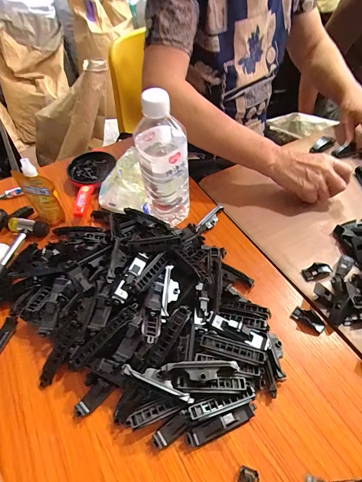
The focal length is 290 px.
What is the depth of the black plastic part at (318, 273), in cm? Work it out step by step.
Endpoints: (304, 279), (328, 265)
Real size ≈ 4.1 cm
Size in pixels = √((328 - 304)² + (279 - 265)²) = 28 px
Distance from the camera = focal length · real size / size in pixels = 290 · 4.1 / 28 = 42.5 cm
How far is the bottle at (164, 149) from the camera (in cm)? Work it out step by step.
Endpoints: (147, 88), (178, 225)
Real size ≈ 19.8 cm
Size in pixels = √((178 - 147)² + (225 - 88)²) = 140 px
Distance from the camera = focal length · real size / size in pixels = 290 · 19.8 / 140 = 41.0 cm
